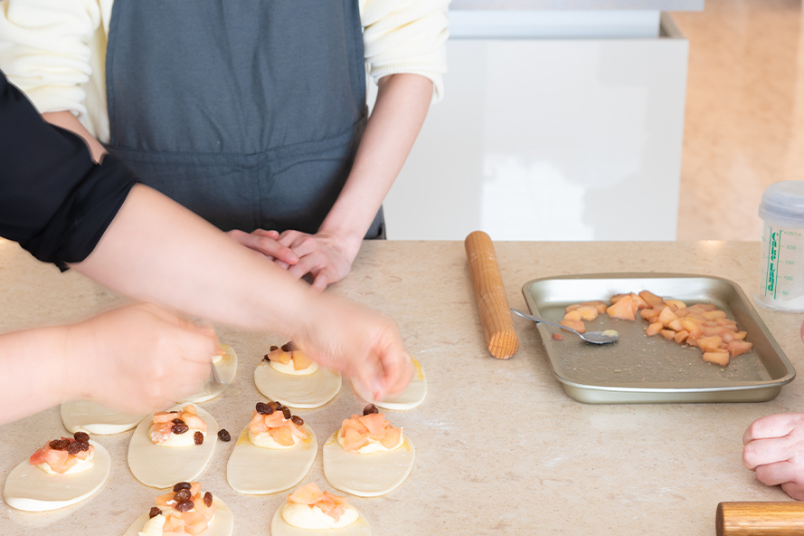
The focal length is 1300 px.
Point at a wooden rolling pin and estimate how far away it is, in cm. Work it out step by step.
Position in the image: (491, 296)
Edge pixels: (475, 230), (506, 358)
Span in the image = √((506 - 475)² + (358 - 230)²) = 132 px
True span ≈ 13.5 cm
Distance from the camera = focal length · true span / span in the image = 1300 · 13.5 / 132 = 133.0 cm
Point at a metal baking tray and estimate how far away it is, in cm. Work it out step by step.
Position in the image: (655, 354)
Edge pixels: (532, 312), (794, 372)
Span in the image = √((794 - 532)² + (372 - 312)²) = 269 px
True span ≈ 25.7 cm
Distance from the camera = focal length · true span / span in the image = 1300 · 25.7 / 269 = 124.2 cm
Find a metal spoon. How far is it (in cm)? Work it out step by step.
Position in the image: (583, 336)
Edge pixels: (511, 311), (616, 339)
Span in the image = √((616 - 511)² + (339 - 311)²) = 109 px
True span ≈ 10.7 cm
Distance from the camera = focal length · true span / span in the image = 1300 · 10.7 / 109 = 127.6 cm
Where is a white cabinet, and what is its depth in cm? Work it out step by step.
Position in the image: (549, 138)
Edge pixels: (394, 186), (684, 99)
Span in the image = √((684 - 394)² + (186 - 99)²) = 303 px
True span ≈ 51.1 cm
Distance from the camera = focal length · true span / span in the image = 1300 · 51.1 / 303 = 219.2 cm
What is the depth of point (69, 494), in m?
1.108
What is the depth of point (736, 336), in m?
1.254
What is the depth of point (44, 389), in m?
0.988
